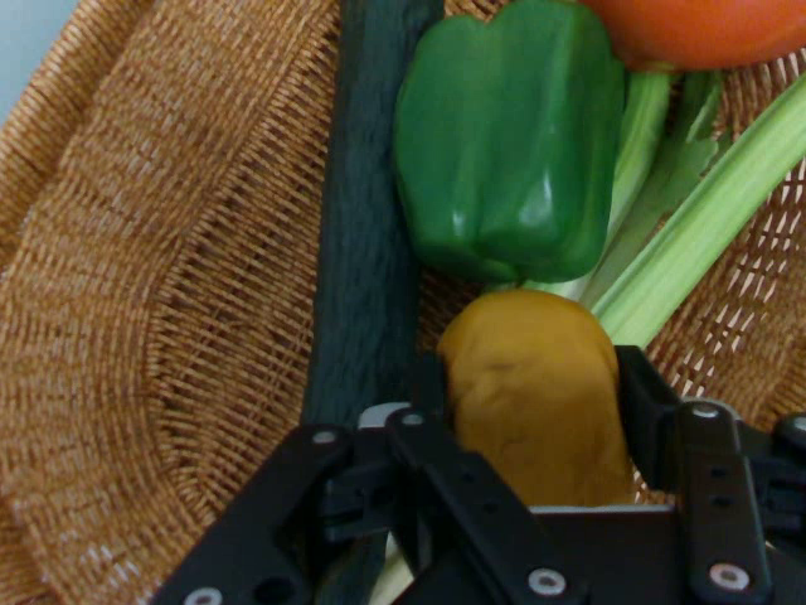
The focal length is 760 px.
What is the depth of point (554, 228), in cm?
22.0
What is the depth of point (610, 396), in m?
0.175
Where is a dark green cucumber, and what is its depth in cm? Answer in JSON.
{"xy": [365, 226], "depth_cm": 24.2}
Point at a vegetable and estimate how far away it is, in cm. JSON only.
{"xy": [537, 392], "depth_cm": 17.4}
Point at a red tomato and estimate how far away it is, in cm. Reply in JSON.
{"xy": [692, 25], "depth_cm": 22.2}
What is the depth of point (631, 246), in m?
0.259
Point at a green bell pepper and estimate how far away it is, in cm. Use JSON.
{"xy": [510, 140], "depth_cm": 22.0}
